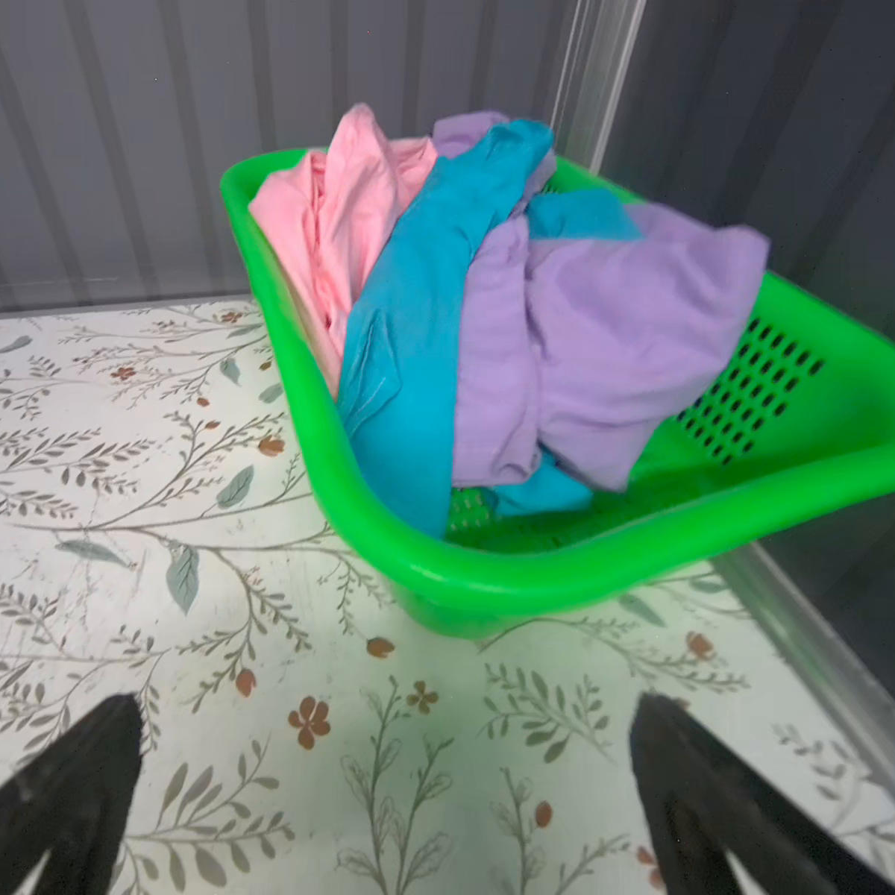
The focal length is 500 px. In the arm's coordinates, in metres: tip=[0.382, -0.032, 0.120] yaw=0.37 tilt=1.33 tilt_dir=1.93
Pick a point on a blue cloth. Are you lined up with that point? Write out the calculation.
Blue cloth: pixel (403, 327)
Where the gripper would land if it went straight down: (366, 872)
Gap right in the picture ≈ 0.010 m
Gap up in the picture ≈ 0.195 m
Picture right, in the arm's axes = (cos(yaw), sin(yaw)) = (cos(0.37), sin(0.37)) = (0.932, 0.362)
Picture up, in the arm's axes = (-sin(yaw), cos(yaw)) = (-0.362, 0.932)
Move = gap right × picture right + gap up × picture up = 0.010 × (0.932, 0.362) + 0.195 × (-0.362, 0.932) = (-0.061, 0.185) m
Goal = tip + move = (0.382, -0.032) + (-0.061, 0.185) = (0.321, 0.153) m
Distance to move = √((-0.061)² + 0.185²) = 0.195 m
Lined up (within 0.02 m)? 0.195 ≥ 0.02, so no
